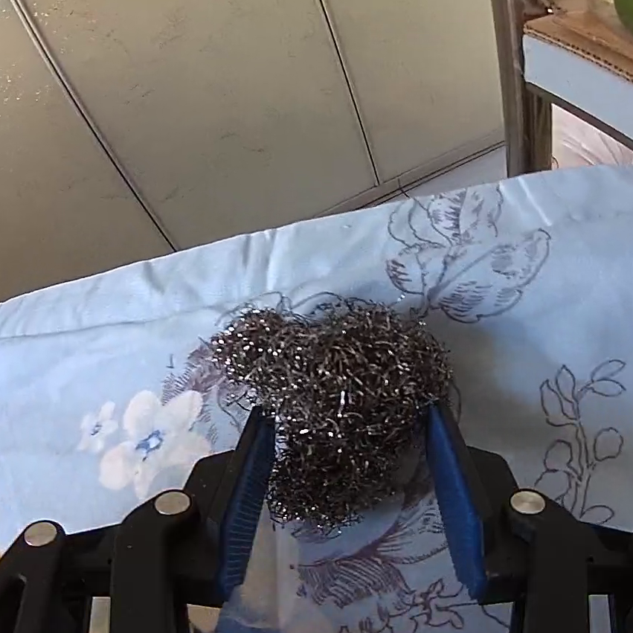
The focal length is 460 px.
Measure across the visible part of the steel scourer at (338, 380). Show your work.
True span ≈ 5.7 cm
Opposite edges: (312, 312), (384, 498)
Span in the image = √((384 − 312)² + (498 − 312)²) = 199 px
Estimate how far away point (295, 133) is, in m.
0.730
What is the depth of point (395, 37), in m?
0.675
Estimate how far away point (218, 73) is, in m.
0.609
